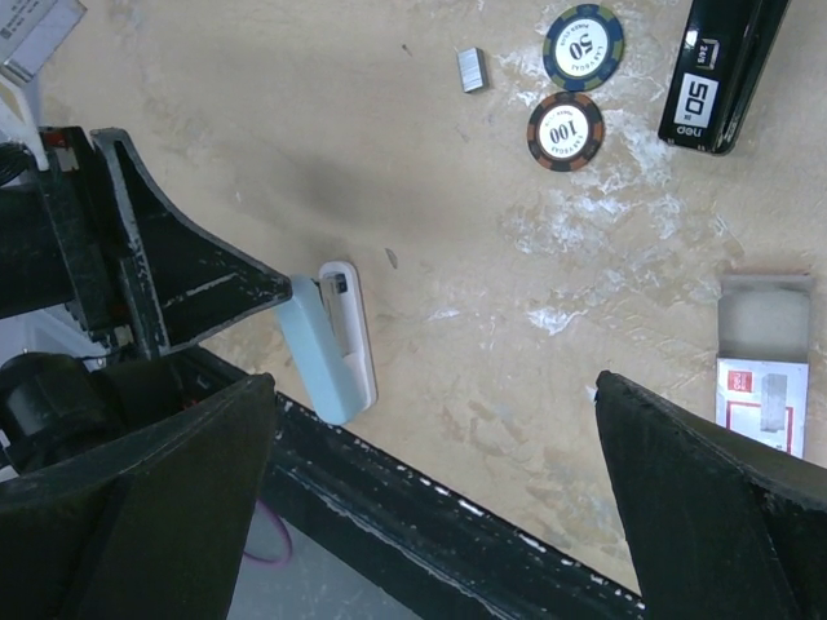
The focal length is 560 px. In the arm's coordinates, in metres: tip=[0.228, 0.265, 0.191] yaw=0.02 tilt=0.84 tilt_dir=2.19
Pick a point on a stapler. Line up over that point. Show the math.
Stapler: pixel (733, 26)
Where the gripper would land: (614, 324)
Gap right in the picture: about 0.054 m
Gap up in the picture: about 0.124 m
Picture right, in the arm's axes = (cos(yaw), sin(yaw)) = (cos(0.02), sin(0.02)) = (1.000, 0.020)
Picture up, in the arm's axes = (-sin(yaw), cos(yaw)) = (-0.020, 1.000)
Move = gap right * picture right + gap up * picture up = 0.054 * (1.000, 0.020) + 0.124 * (-0.020, 1.000) = (0.052, 0.125) m
Goal = tip + move = (0.228, 0.265) + (0.052, 0.125) = (0.280, 0.390) m
Length of the move = sqrt(0.052^2 + 0.125^2) = 0.135 m
Lined up to begin with (within 0.02 m)? 0.135 >= 0.02, so no
